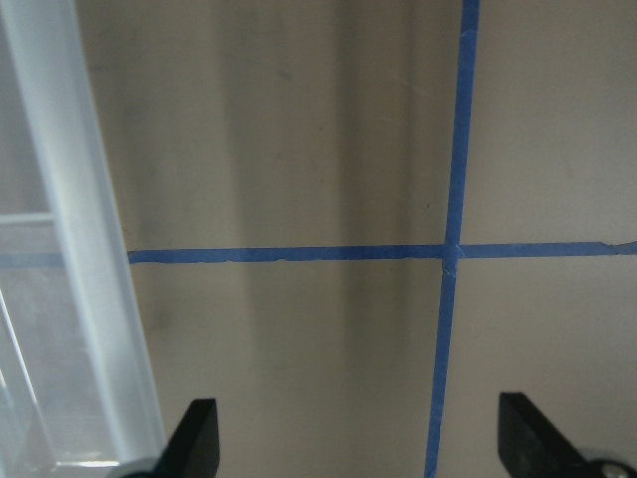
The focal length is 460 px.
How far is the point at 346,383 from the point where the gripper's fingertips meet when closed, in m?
0.20

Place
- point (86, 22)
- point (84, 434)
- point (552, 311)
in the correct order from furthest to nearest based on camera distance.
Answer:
point (84, 434) → point (552, 311) → point (86, 22)

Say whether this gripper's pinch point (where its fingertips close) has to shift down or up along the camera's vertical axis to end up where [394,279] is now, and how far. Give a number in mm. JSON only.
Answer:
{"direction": "up", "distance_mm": 29}

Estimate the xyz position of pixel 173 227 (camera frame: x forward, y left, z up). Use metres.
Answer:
(0.308, 0.098, 0.008)

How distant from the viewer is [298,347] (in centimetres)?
34.2

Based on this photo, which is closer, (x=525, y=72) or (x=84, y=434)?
(x=525, y=72)

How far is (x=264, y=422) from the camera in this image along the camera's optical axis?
36.6cm

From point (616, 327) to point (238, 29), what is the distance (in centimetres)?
33.3

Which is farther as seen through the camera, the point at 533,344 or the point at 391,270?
the point at 533,344

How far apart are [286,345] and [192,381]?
7.9 centimetres

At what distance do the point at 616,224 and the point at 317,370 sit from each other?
0.23 m

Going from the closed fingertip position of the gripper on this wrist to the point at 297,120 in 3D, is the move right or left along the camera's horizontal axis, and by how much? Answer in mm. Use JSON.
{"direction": "left", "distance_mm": 26}

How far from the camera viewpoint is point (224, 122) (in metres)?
0.28

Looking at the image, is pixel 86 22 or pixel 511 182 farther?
pixel 511 182

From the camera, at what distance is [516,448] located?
0.13 meters

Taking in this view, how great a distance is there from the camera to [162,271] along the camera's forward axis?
31.9 centimetres

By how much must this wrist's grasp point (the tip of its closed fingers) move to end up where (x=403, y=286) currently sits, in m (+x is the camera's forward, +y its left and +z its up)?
(0.167, -0.047, 0.024)

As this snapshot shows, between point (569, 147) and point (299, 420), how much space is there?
0.909 ft

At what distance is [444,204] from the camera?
0.31 metres

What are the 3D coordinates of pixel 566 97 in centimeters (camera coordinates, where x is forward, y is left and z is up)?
(28.4, -15.1, 8.7)

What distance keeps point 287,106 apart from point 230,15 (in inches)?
2.33

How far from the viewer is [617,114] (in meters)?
0.29

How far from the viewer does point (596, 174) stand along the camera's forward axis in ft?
0.99

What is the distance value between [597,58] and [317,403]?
30.3cm

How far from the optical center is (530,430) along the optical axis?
0.12 m

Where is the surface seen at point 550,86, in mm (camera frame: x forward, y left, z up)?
(281, -140, 93)

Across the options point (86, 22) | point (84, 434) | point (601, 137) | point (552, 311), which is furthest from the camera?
point (84, 434)
